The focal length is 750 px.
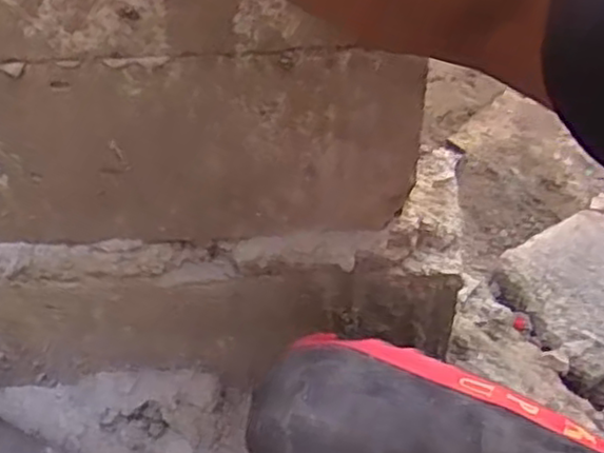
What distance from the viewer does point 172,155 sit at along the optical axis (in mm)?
528

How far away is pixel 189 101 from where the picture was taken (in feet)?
1.595

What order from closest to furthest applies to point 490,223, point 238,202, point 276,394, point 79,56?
point 79,56 → point 276,394 → point 238,202 → point 490,223

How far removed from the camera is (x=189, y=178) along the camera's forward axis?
0.547 m

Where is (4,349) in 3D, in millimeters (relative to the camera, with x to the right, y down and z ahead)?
(-294, 121, 742)

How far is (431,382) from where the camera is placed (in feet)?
1.679

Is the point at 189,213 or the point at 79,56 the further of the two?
the point at 189,213

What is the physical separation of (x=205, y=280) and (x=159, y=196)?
0.354 feet

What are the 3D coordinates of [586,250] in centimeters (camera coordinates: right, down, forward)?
(36.4, 3.0, 96.6)

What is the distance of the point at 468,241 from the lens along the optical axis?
3.424 feet

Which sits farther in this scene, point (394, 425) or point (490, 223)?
point (490, 223)

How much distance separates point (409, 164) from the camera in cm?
53.7

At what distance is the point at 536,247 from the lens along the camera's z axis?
96.7 centimetres

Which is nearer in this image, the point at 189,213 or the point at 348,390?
the point at 348,390

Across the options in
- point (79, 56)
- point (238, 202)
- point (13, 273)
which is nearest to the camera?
point (79, 56)

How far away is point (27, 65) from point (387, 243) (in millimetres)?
300

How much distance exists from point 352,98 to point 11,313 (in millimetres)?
400

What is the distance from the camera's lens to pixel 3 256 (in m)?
0.622

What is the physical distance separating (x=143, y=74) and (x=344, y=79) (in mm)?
124

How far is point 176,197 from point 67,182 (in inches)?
3.16

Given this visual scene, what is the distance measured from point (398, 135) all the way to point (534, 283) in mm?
513

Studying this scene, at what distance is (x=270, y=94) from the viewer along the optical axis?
0.480m

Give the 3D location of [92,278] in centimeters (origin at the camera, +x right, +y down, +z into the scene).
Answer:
(-18.0, 4.5, 64.5)
